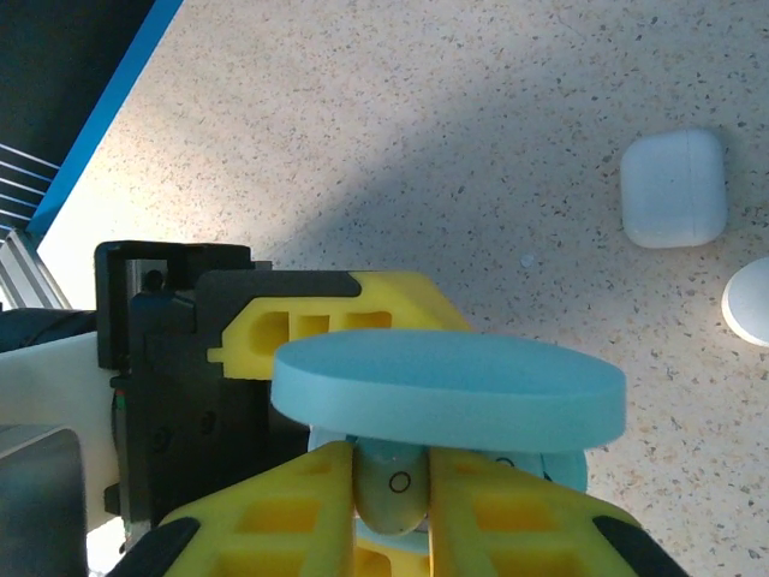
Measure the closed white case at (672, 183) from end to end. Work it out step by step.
Real span ~ 5.8 cm
Endpoints: (669, 132), (677, 246)
Apparent span = sqrt((677 - 669)**2 + (246 - 132)**2) = 114 px
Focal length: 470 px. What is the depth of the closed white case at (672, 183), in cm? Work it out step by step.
Depth = focal length * real span / apparent span = 470 * 5.8 / 114 = 23.9 cm
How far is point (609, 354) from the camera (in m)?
0.245
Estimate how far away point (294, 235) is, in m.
0.356
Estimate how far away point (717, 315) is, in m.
0.227
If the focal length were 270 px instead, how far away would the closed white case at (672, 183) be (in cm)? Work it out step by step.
Depth = focal length * real span / apparent span = 270 * 5.8 / 114 = 13.7 cm
